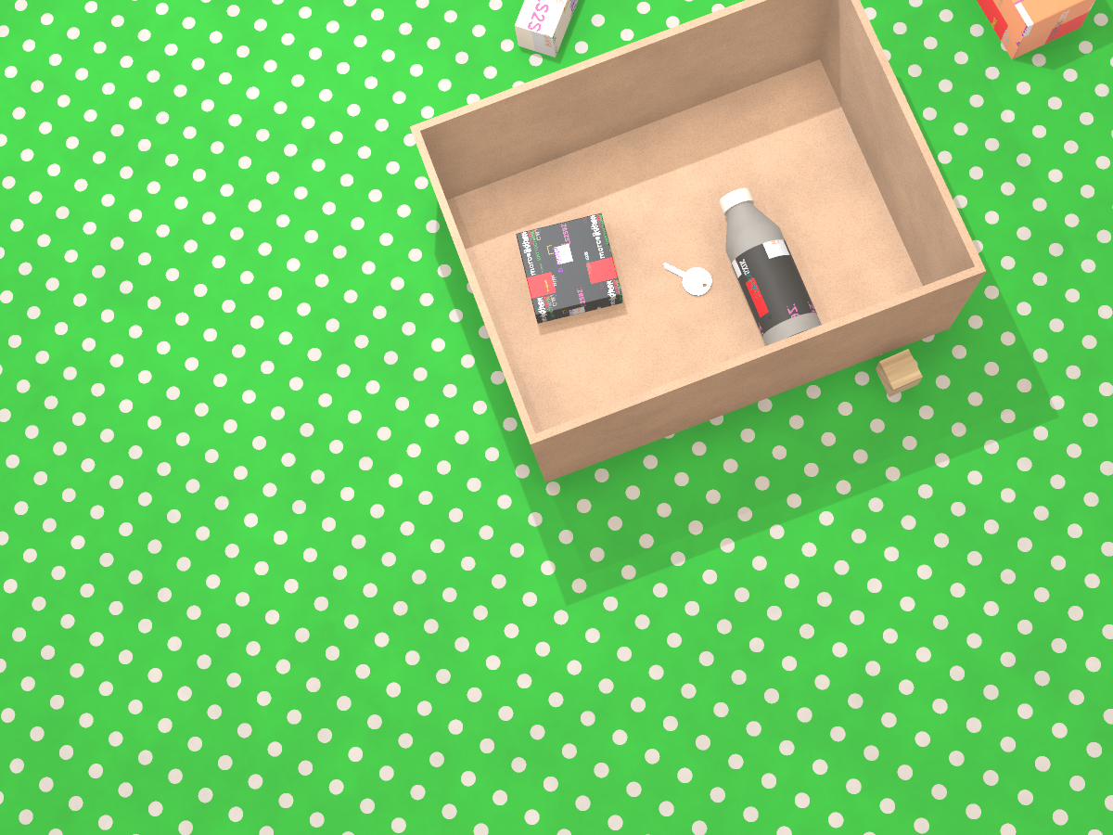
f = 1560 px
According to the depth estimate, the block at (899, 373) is 1.41 metres from the camera.
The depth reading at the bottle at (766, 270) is 1.41 metres.
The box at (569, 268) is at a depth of 1.45 metres.
